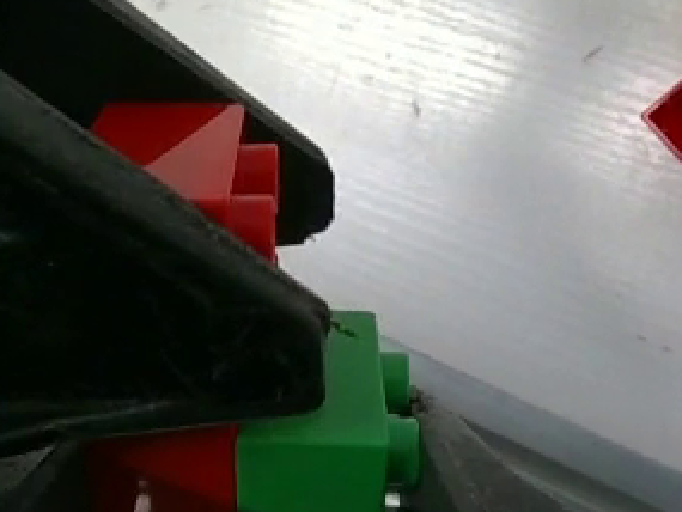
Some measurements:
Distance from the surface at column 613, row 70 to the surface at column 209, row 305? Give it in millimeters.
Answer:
Estimated: 227 millimeters.
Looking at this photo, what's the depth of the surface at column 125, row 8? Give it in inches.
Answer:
5.0 inches, roughly.
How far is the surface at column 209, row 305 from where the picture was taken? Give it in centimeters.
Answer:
9.7 centimeters or so.
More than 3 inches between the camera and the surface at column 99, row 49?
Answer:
Yep
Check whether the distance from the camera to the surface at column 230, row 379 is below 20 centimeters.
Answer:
Yep
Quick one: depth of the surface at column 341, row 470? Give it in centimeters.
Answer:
Looks like 11.3 centimeters.
